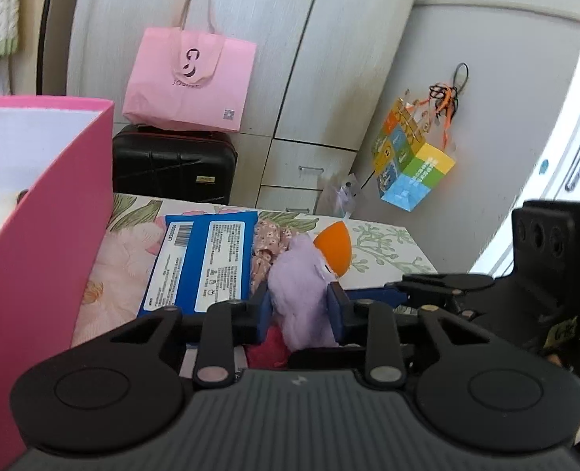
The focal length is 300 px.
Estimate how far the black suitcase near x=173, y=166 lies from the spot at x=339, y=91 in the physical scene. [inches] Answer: 23.3
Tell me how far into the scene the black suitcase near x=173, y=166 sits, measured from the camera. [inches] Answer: 26.4
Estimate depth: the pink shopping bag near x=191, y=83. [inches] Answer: 25.3
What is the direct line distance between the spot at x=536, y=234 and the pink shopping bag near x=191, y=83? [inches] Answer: 29.5
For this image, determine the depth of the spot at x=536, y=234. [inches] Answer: 5.5
